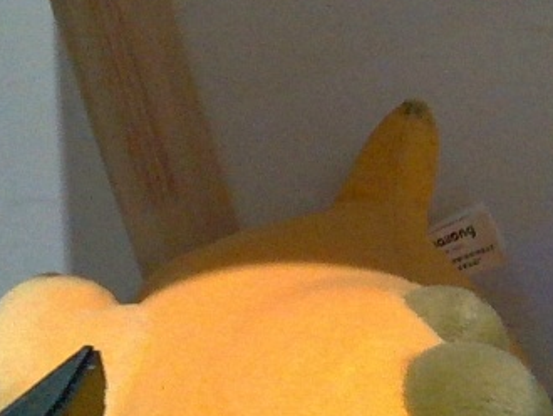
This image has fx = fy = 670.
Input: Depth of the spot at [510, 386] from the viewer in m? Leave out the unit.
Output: 0.091
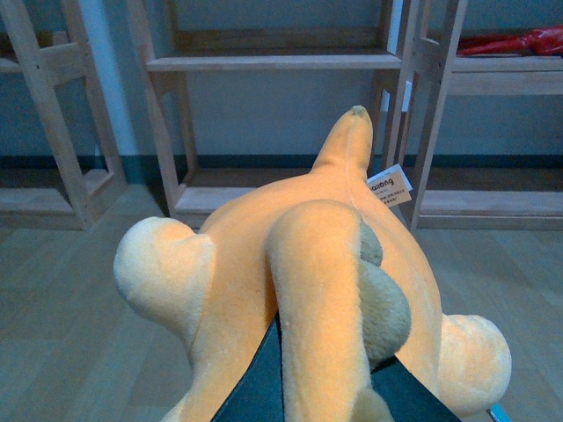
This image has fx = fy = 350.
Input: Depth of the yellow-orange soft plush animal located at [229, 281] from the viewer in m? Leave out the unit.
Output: 0.127
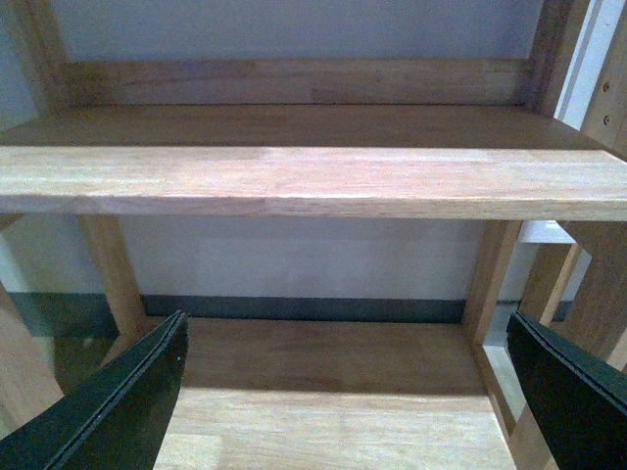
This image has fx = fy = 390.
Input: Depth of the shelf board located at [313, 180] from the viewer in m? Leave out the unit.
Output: 0.316
